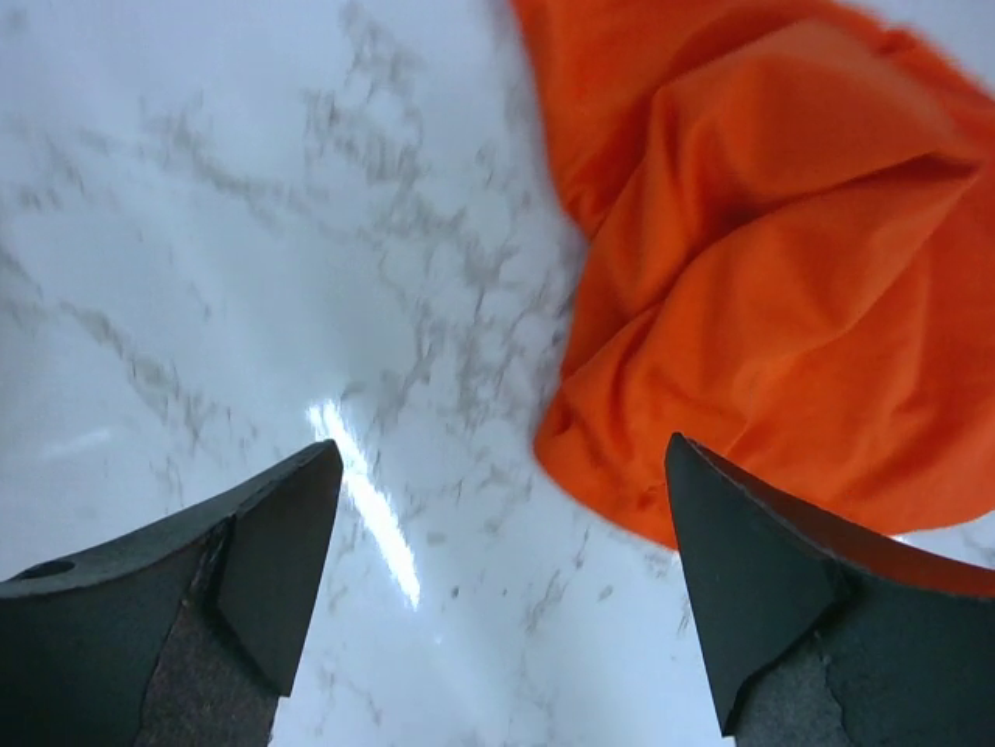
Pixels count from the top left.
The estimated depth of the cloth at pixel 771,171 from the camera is 26.4 cm.
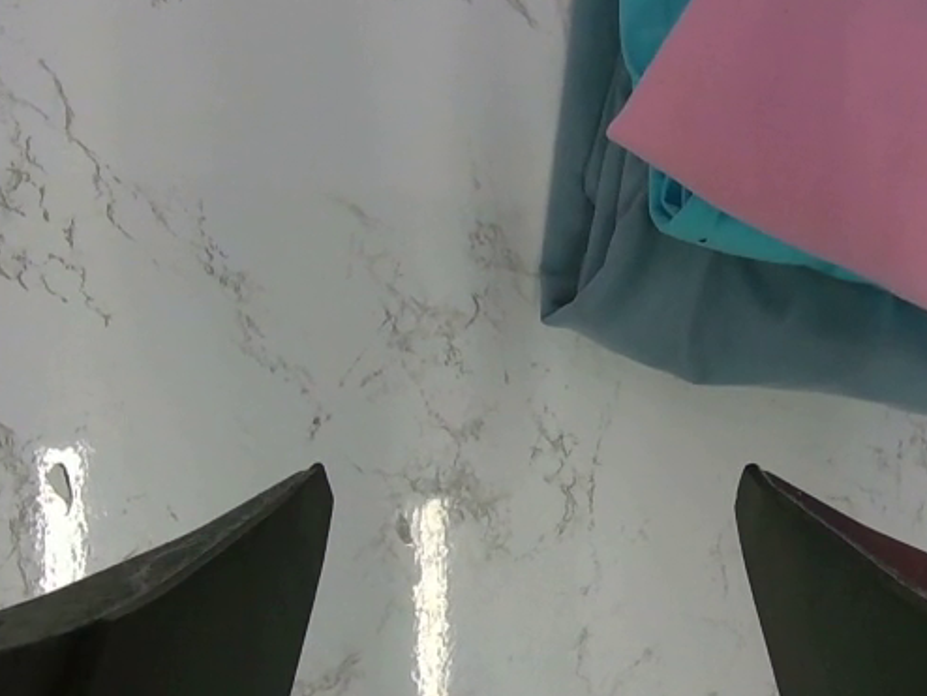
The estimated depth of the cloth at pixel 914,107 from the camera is 22.8 cm.
